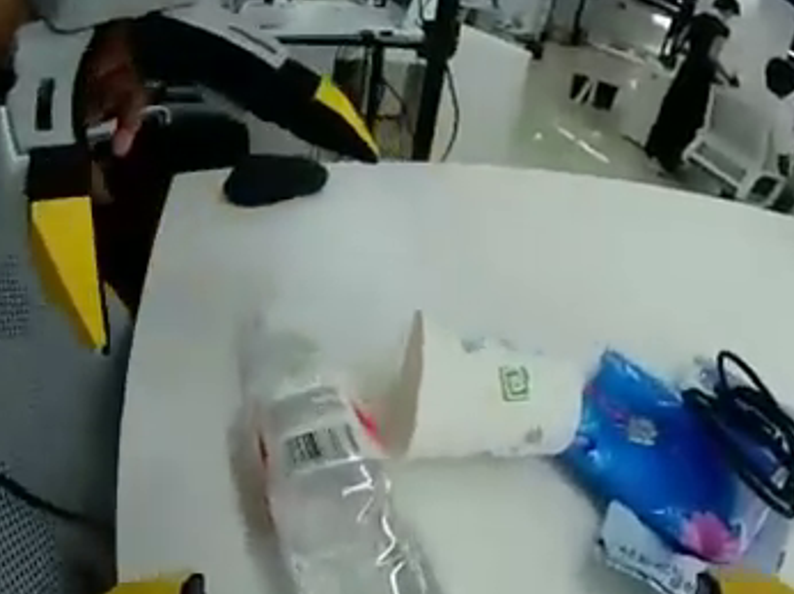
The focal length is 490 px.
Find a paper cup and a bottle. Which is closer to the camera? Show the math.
Paper cup: pixel (469, 397), depth ≈ 21.9 cm
Bottle: pixel (315, 450), depth ≈ 17.7 cm
Comparison: 17.7 < 21.9
Answer: bottle
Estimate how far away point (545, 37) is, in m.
4.819
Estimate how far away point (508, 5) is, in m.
4.646
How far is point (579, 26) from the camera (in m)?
4.615
